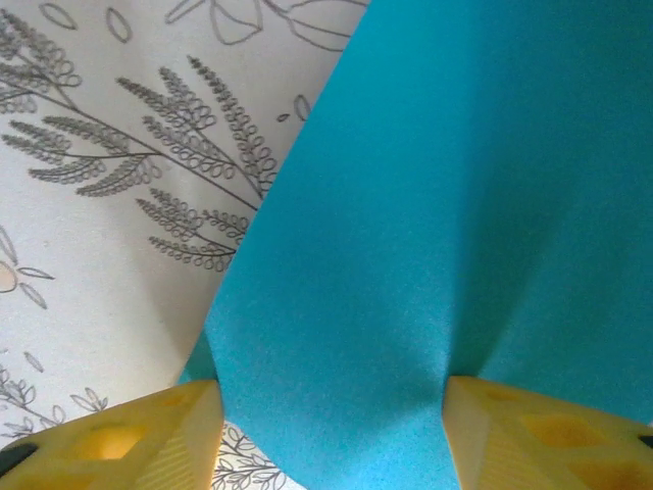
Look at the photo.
- from the fingertips, is the creased teal paper near 454,222 under 0.09m away
- Yes
